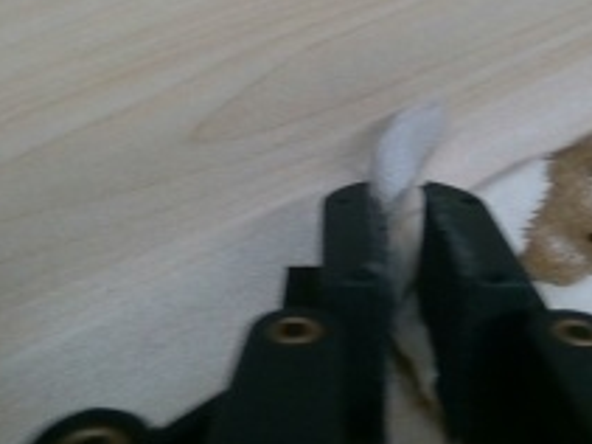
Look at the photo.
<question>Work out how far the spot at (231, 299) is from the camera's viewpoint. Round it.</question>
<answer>Roughly 11 cm.</answer>
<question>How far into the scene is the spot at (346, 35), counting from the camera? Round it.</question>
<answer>Roughly 14 cm.</answer>
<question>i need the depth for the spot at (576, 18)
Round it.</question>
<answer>Roughly 14 cm.</answer>
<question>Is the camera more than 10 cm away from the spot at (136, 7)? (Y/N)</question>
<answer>Y.</answer>
